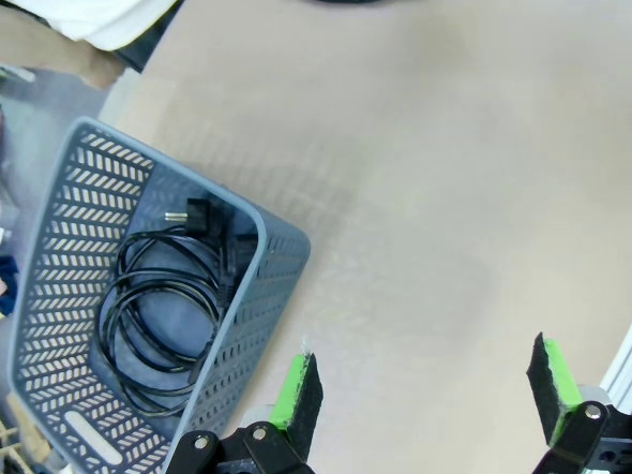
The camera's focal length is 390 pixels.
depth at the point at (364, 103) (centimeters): 34.4
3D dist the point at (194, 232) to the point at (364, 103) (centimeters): 19.7
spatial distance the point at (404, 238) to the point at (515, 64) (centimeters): 19.7
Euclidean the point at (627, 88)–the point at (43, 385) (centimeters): 69.2
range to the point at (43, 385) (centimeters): 34.1
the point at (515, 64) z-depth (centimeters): 30.4
